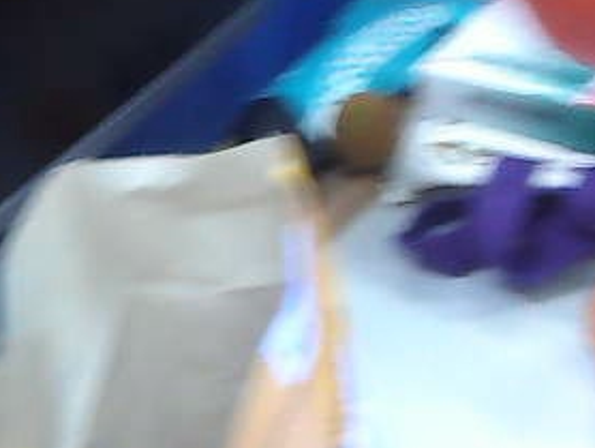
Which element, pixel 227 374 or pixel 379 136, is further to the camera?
pixel 379 136

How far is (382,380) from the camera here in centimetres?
62.8

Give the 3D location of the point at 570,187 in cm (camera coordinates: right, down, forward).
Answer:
(16.5, -2.1, 62.0)

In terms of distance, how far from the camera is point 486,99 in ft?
2.168

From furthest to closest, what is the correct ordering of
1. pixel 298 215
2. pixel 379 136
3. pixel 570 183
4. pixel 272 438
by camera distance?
pixel 379 136 > pixel 570 183 > pixel 298 215 > pixel 272 438

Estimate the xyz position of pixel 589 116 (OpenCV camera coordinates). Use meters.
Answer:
(0.174, -0.064, 0.618)

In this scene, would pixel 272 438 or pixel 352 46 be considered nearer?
pixel 272 438

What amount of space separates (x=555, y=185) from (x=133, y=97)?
0.903 ft

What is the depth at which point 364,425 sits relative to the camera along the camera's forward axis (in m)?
0.362

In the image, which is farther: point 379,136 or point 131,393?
point 379,136

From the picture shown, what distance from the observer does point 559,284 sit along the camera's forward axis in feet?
2.117

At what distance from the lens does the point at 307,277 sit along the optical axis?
30.4 cm

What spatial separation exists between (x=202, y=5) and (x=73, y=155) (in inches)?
5.41

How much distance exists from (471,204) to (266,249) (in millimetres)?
297

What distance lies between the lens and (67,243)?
382 mm

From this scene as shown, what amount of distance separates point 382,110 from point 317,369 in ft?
1.448

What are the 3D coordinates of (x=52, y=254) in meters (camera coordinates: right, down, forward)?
(-0.096, 0.012, 0.373)

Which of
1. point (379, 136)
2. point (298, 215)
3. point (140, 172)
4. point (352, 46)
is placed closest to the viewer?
point (298, 215)

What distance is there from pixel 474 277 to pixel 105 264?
0.340 m

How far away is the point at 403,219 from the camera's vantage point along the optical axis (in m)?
0.750

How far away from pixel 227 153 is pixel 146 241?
63mm

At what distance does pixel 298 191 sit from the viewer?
1.093ft

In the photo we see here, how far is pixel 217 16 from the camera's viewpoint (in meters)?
0.679
